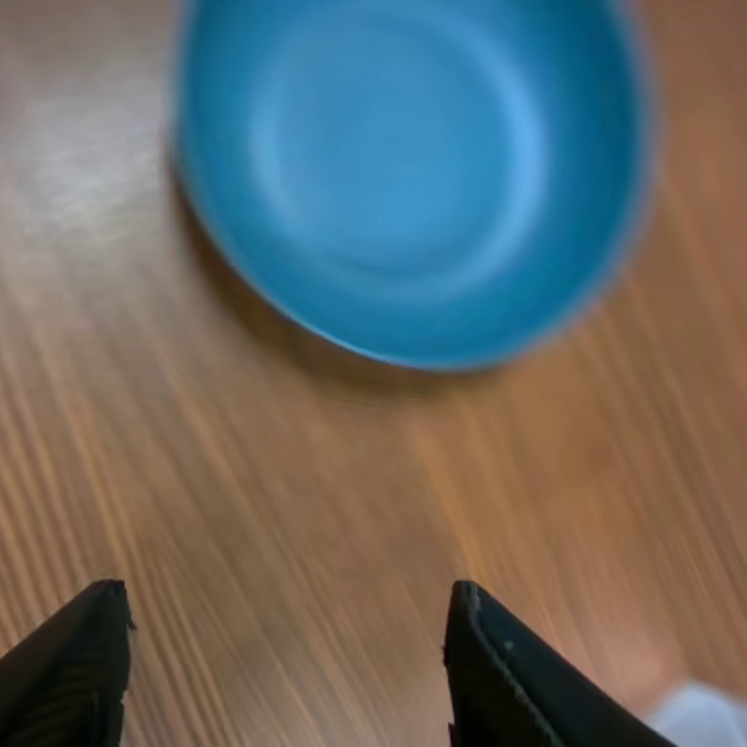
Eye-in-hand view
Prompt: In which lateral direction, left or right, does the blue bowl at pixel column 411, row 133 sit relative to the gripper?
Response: right

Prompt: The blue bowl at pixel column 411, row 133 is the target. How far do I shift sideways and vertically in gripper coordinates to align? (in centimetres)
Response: 5.4 cm to the right, then 3.6 cm up

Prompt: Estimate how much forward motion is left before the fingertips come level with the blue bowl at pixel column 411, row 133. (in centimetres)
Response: 25.4 cm

